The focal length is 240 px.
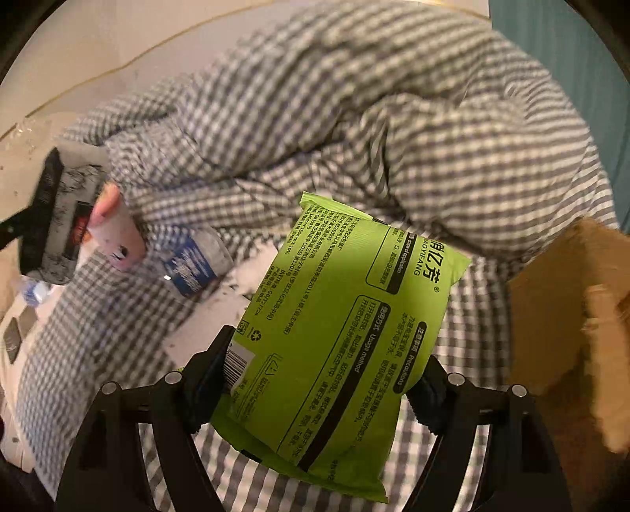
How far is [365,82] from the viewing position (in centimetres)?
19.6

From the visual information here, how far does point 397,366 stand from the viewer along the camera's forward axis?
0.258ft

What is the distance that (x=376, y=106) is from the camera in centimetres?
22.0

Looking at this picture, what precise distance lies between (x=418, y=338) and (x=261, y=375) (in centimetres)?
6.0

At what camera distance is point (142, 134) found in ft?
1.065

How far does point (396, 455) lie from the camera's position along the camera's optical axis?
0.482 feet

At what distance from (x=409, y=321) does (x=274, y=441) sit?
6.8cm

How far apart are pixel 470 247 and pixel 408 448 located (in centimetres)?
25.3

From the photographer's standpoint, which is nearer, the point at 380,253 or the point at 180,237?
the point at 380,253

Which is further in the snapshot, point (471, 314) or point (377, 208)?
point (377, 208)

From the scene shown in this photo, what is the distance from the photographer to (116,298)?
0.282m

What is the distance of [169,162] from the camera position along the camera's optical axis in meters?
0.290

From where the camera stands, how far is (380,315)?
0.089m

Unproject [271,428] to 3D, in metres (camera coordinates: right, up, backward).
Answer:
(-0.016, -0.058, -0.071)

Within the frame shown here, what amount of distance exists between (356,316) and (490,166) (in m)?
0.231

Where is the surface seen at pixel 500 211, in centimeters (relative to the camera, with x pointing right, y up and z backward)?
(20.6, 5.9, -20.9)

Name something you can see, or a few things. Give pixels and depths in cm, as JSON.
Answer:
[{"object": "green wipes pack", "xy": [335, 327], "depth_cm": 8.8}]

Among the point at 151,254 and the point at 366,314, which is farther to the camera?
the point at 151,254
